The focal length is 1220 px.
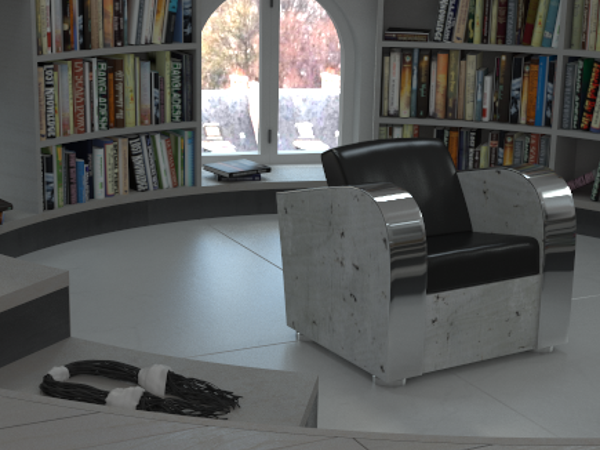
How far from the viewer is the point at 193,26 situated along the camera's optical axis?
6.07m

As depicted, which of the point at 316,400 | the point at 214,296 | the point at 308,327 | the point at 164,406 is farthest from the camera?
the point at 214,296

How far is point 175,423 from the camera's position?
2139mm

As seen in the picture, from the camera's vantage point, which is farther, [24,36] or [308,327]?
[24,36]

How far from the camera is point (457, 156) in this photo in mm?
6400

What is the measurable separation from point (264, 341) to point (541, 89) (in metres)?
2.34

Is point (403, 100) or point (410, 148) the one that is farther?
point (403, 100)

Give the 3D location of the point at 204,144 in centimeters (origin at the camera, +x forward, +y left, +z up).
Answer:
(3270, 255, 216)

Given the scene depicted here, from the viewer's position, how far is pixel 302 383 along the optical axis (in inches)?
110

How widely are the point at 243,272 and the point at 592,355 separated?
1.62 m

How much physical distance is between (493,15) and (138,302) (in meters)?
2.44

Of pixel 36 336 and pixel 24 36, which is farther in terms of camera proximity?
pixel 24 36

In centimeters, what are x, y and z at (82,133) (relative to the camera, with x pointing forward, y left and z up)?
(579, 104, 44)

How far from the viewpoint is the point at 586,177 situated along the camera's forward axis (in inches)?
241

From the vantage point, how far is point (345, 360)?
4.38 metres

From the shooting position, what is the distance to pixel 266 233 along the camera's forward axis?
6041 millimetres

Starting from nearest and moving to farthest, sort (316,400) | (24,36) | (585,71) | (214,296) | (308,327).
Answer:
1. (316,400)
2. (308,327)
3. (214,296)
4. (24,36)
5. (585,71)

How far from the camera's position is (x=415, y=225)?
4044 millimetres

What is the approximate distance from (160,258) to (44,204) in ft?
2.06

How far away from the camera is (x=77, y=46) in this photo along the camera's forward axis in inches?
225

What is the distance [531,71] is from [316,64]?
90.5 feet

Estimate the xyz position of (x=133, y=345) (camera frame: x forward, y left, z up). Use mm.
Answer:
(4475, 615, -445)

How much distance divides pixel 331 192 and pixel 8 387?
69.7 inches
